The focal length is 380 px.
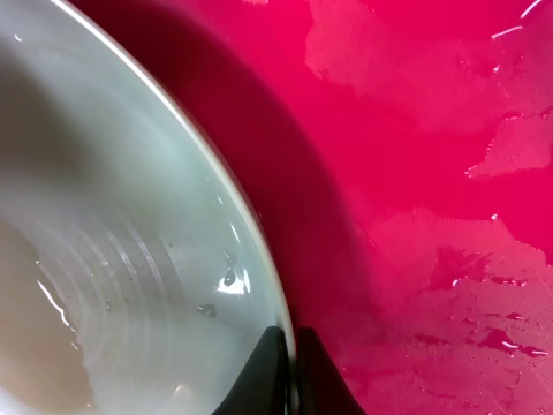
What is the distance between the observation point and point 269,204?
8.8 centimetres

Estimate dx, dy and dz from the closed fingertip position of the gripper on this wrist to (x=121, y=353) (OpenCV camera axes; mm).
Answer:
(-49, 9, 17)

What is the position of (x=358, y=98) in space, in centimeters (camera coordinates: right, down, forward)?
(1.7, -2.2, 7.5)

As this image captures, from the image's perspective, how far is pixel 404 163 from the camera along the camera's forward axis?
77 mm

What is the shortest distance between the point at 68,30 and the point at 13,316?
8.9cm

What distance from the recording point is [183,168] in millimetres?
87

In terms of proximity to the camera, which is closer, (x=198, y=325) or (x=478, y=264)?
(x=478, y=264)

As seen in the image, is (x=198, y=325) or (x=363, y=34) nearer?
(x=363, y=34)

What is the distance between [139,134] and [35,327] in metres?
0.076

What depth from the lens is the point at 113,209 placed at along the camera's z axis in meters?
0.096

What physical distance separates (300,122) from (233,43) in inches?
0.83

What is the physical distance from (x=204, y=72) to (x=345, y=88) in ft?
0.099

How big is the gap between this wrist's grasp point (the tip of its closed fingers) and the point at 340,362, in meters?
0.016

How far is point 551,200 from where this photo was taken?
72mm

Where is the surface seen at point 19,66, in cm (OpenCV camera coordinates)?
(-6.0, -3.3, 8.8)

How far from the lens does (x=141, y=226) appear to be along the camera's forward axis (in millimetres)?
96

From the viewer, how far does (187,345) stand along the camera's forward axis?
105 millimetres

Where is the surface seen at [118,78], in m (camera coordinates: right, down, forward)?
(-0.035, -0.028, 0.083)

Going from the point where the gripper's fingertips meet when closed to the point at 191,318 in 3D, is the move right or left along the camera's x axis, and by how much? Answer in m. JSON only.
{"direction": "left", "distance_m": 0.026}

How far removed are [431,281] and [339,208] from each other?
0.028 meters

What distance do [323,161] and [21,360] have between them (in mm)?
118

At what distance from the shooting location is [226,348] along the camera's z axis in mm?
102

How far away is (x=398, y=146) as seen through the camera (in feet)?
0.250

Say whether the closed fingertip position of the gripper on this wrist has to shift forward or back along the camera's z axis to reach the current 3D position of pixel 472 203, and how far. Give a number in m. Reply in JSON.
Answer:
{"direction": "back", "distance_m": 0.018}

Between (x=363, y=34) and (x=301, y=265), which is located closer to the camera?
(x=363, y=34)
